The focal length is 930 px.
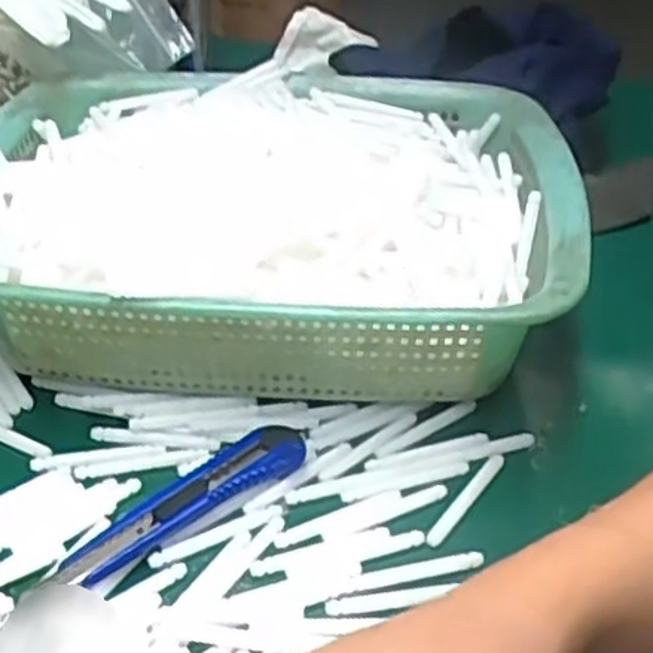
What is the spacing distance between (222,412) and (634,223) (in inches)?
11.52

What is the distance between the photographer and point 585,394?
0.45m

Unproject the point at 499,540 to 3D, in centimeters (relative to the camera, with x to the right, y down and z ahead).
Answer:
(7.1, 8.8, 38.1)

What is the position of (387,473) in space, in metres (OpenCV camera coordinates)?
(0.027, 0.064, 0.404)

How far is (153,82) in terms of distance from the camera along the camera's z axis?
0.55 meters

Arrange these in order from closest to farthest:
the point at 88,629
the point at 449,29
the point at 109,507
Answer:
the point at 88,629 < the point at 109,507 < the point at 449,29

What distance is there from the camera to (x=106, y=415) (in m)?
0.42

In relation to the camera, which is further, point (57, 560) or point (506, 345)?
point (506, 345)

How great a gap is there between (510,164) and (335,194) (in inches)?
4.26

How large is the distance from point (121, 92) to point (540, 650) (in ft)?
1.36

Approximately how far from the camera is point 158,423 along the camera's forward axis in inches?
16.46

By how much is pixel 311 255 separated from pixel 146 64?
0.24 metres

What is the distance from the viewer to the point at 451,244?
0.45m

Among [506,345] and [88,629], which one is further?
[506,345]

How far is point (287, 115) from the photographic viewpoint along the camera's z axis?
489mm

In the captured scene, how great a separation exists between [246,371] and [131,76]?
230mm

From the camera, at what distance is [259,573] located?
0.36 meters

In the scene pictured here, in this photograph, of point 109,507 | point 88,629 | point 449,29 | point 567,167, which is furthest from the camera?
point 449,29

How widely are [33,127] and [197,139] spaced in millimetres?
97

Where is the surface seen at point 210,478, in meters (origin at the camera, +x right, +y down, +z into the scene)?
(-0.049, 0.064, 0.390)

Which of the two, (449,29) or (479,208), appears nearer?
(479,208)

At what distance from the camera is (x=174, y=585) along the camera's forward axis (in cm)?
35.7

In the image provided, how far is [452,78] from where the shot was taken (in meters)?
0.54
